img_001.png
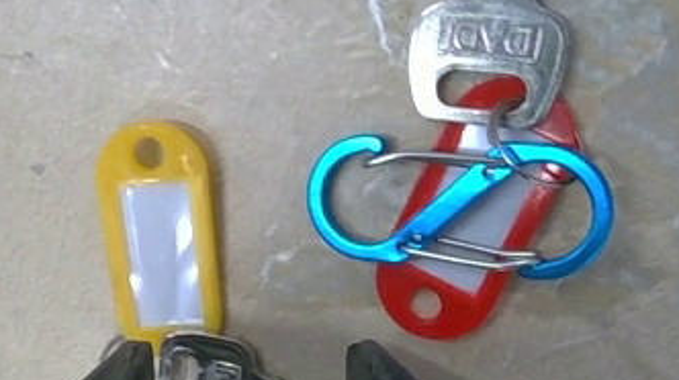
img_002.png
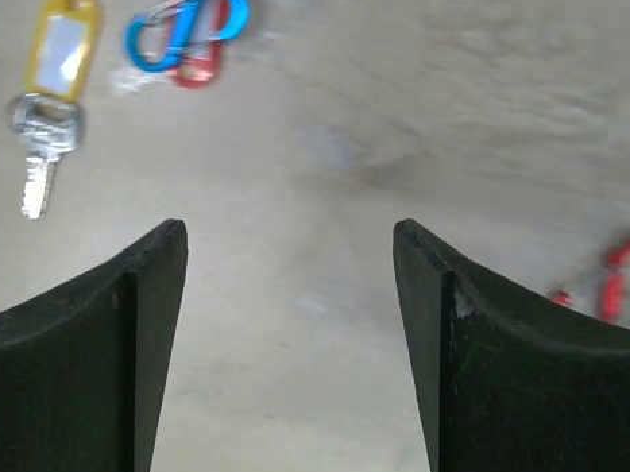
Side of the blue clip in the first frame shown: right.
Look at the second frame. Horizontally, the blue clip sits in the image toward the left.
